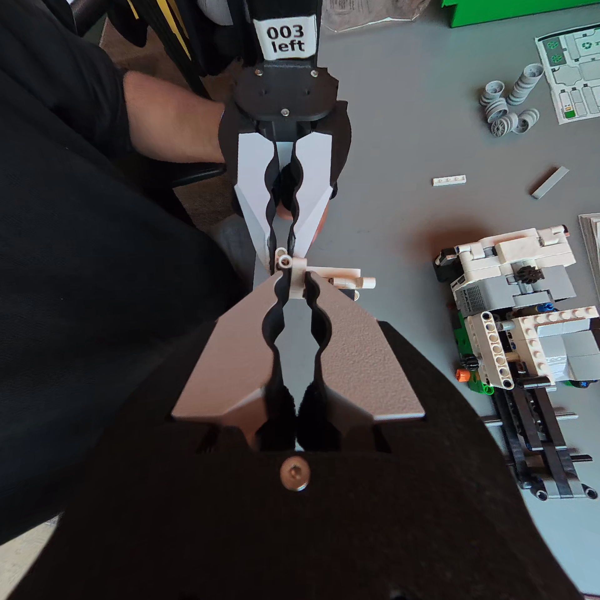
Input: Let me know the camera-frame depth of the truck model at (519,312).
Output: About 19.8 cm
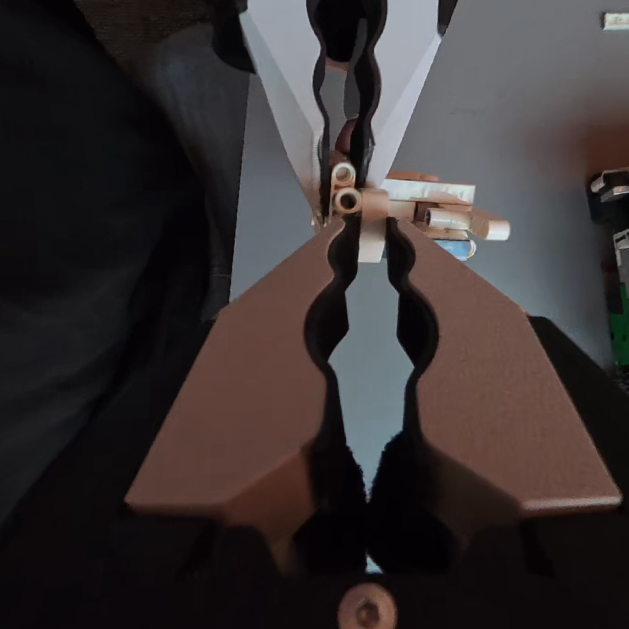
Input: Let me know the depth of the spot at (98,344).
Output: About 36.1 cm
